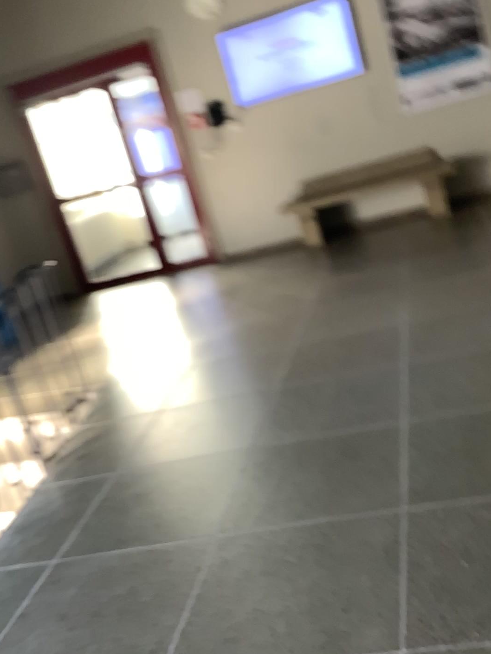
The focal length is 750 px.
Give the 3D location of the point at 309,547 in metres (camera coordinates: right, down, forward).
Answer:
(0.21, 0.73, 2.52)

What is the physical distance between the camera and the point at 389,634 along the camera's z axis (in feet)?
6.69

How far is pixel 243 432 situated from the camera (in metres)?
3.60

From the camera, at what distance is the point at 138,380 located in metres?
4.78

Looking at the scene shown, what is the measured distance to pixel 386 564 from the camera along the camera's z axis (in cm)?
232

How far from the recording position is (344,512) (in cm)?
266

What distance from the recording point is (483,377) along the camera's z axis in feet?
11.1

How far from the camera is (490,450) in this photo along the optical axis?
9.10ft

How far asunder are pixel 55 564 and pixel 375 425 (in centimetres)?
142

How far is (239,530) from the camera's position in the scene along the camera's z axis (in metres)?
2.76

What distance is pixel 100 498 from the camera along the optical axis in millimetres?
3384

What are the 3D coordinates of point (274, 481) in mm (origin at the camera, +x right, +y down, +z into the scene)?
(117, 621, 3039)

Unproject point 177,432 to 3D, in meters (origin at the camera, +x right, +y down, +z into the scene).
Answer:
(-0.35, 0.54, 3.84)

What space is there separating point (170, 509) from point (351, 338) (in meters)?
1.72
